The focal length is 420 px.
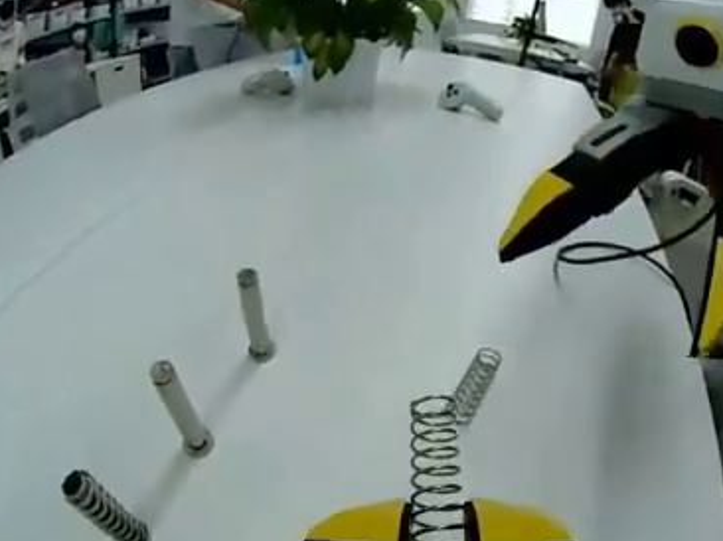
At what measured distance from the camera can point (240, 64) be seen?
1.271 meters

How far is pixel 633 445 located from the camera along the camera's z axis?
185mm

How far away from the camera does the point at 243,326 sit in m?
0.266

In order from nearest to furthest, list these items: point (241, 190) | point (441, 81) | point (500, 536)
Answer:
point (500, 536) → point (241, 190) → point (441, 81)

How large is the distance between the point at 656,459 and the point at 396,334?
17.9cm

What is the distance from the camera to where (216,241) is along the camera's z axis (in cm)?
34.9

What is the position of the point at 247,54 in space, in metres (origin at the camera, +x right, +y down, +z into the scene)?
(-0.433, -0.761, 1.308)

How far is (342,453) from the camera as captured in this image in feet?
0.634

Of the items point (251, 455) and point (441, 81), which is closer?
point (251, 455)

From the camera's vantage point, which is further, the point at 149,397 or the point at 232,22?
the point at 232,22

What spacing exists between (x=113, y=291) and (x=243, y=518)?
0.219 meters

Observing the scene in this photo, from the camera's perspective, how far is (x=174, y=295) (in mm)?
292

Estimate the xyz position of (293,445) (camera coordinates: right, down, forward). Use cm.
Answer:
(-3.7, 8.6, 19.7)

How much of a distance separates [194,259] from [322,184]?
0.557ft

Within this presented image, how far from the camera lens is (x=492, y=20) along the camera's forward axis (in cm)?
451.6

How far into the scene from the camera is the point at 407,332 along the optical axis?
0.263 m

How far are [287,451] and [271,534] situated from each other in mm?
45

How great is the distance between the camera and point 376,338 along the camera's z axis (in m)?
0.258

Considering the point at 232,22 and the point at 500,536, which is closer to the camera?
the point at 500,536

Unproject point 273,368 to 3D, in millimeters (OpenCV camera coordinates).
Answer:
(-53, 56, 238)

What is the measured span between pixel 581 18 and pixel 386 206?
5362 mm

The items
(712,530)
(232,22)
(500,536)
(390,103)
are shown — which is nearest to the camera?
(500,536)

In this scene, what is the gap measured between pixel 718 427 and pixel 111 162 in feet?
2.530
